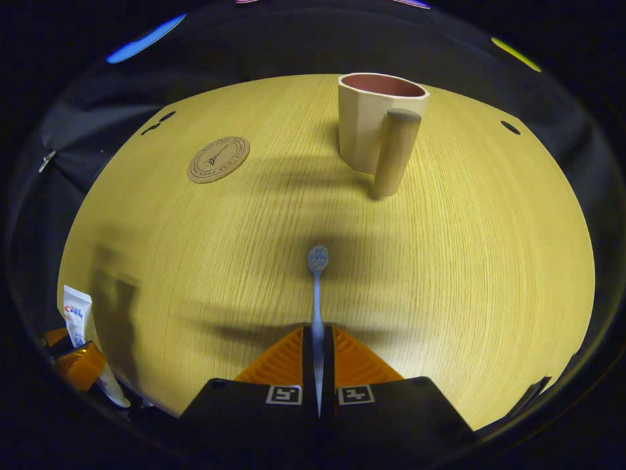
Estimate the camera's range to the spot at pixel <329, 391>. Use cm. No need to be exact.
6 centimeters
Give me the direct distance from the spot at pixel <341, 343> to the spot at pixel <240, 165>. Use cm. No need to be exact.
23 centimeters
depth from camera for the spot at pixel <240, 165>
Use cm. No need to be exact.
23 centimeters
